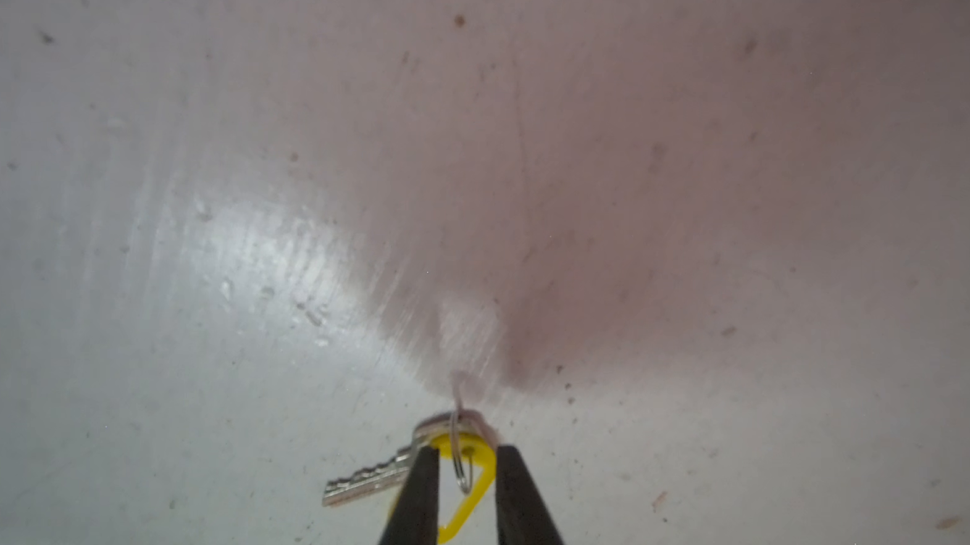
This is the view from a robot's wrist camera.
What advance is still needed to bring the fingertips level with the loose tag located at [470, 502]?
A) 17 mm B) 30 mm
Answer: A
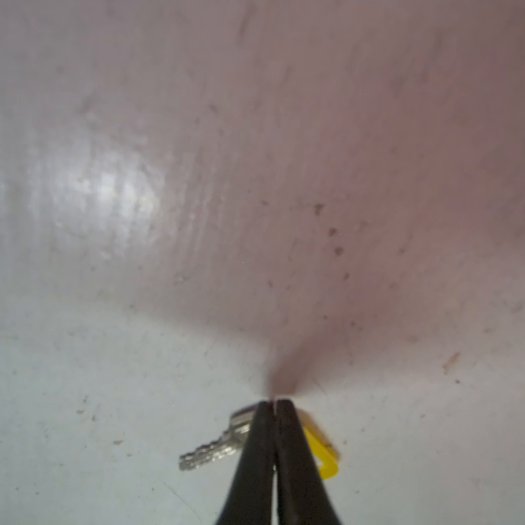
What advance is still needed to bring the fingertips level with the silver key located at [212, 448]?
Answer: 12 mm
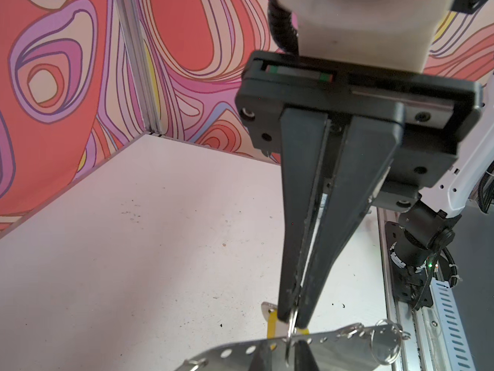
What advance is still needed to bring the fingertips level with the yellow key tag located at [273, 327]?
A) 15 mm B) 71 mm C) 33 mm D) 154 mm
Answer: A
